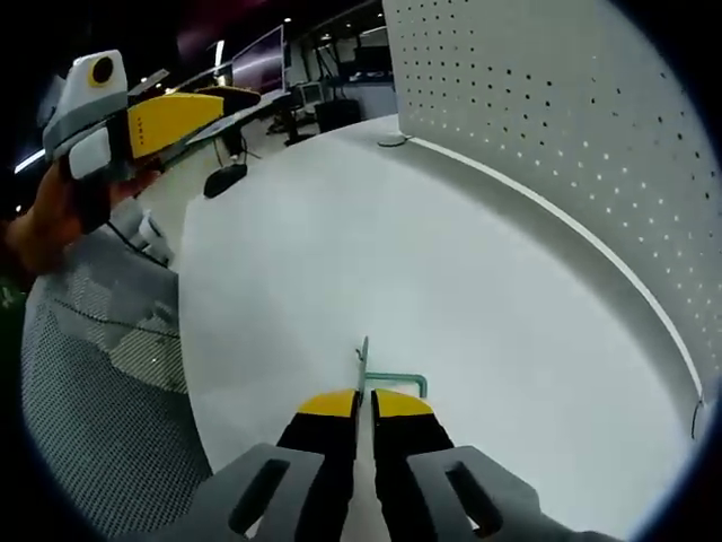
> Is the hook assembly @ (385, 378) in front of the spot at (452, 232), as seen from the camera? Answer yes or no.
yes
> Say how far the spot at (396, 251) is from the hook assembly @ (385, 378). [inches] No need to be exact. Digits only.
4
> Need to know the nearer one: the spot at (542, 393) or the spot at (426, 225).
spot at (542, 393)
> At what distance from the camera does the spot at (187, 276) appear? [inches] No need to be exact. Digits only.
9
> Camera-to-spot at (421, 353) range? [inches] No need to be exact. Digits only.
6
